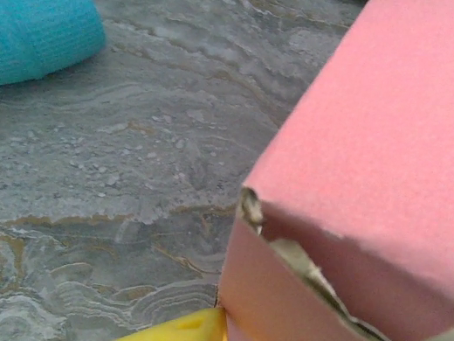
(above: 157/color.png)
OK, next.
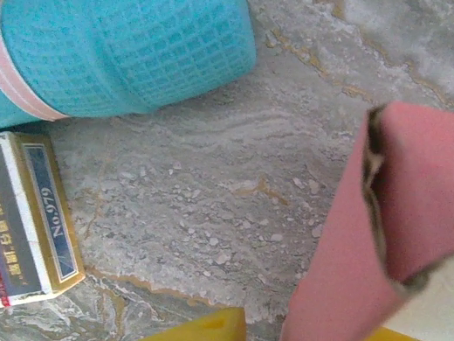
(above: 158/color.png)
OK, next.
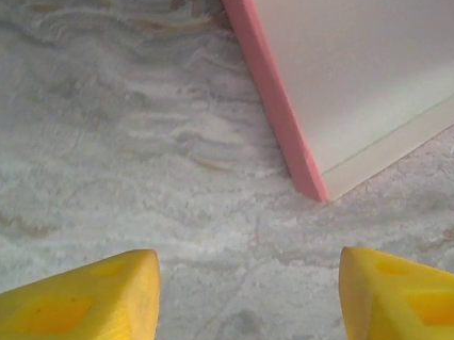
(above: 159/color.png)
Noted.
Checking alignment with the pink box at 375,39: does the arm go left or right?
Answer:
Right
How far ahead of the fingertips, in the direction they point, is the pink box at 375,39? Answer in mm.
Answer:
203 millimeters
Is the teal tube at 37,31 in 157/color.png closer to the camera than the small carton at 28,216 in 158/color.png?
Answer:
No
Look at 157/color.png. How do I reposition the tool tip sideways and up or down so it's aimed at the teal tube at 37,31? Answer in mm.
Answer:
103 millimeters to the left and 73 millimeters up
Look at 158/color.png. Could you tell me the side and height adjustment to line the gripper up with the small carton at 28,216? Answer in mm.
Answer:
85 millimeters to the left and 15 millimeters up
